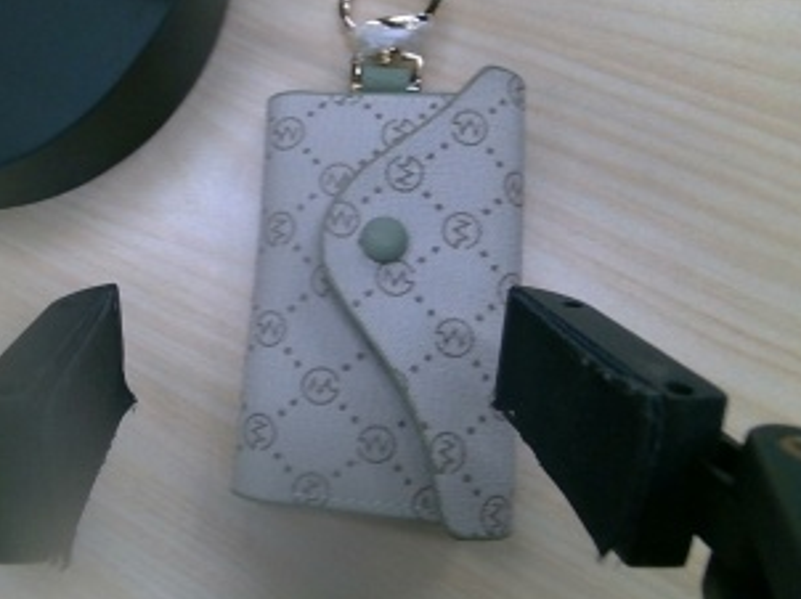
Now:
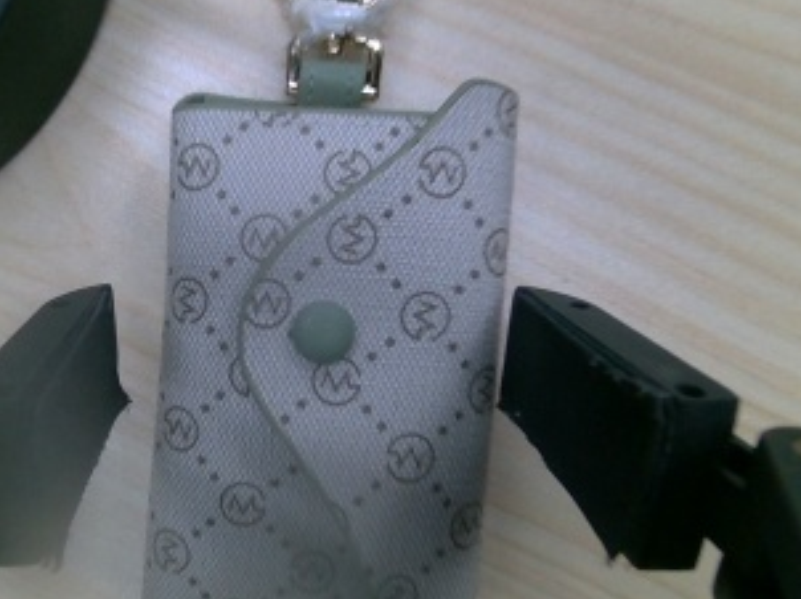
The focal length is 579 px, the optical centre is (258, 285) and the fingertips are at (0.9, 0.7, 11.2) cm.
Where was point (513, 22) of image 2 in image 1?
[520, 44]
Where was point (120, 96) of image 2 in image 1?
[226, 102]
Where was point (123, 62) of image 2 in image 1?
[228, 78]
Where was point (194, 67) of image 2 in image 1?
[281, 80]
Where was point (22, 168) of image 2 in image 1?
[150, 153]
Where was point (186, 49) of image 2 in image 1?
[275, 67]
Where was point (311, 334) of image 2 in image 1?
[375, 240]
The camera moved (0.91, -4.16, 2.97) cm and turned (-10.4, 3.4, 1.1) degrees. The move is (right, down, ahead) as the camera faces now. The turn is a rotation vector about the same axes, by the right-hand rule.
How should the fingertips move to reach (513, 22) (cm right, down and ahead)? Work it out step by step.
In image 1: (520, 44)
Lens distortion: small
Corrected for the turn = (520, 44) rotated by (10.4, -3.4, -1.1) degrees = (497, -88)
Parallax in y = -88 - 22 = -110 px
Pixels from centre = -88 - 285 = -373 px
Depth = (focal length × move down - pixels from centre × move ahead) / parallax = (579 × (-4.16) - (-373) × 2.97) / (-110) = (-2408.64 - (-1107.81)) / (-110) = -1300.83 / (-110) = 11.8 cm
Right of the camera = (x - centre x) × depth / focal length = (513 - 258) × 11.8 / 579 = 5.2 cm
Down from the camera = (y - centre y) × depth / focal length = (22 - 285) × 11.8 / 579 = -5.4 cm
From the fingertips = (right, down, depth) - fingertips = (5.2, -5.4, 11.8) - (0.9, 0.7, 11.2) = (4.3, -6.1, 0.6) cm
Would the fingertips close on that exact spot? no
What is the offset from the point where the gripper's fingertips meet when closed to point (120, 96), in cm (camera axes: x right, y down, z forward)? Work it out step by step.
In image 1: (226, 102)
Lens distortion: small
Corrected for the turn = (226, 102) rotated by (10.4, -3.4, -1.1) degrees = (182, -22)
Parallax in y = -22 - 96 = -118 px
Pixels from centre = -22 - 285 = -307 px
Depth = (focal length × move down - pixels from centre × move ahead) / parallax = (579 × (-4.16) - (-307) × 2.97) / (-118) = (-2408.64 - (-911.79)) / (-118) = -1496.85 / (-118) = 12.7 cm
Right of the camera = (x - centre x) × depth / focal length = (120 - 258) × 12.7 / 579 = -3.0 cm
Down from the camera = (y - centre y) × depth / focal length = (96 - 285) × 12.7 / 579 = -4.1 cm
From the fingertips = (right, down, depth) - fingertips = (-3.0, -4.1, 12.7) - (0.9, 0.7, 11.2) = (-3.9, -4.8, 1.5) cm
Would the fingertips close on that exact spot? no
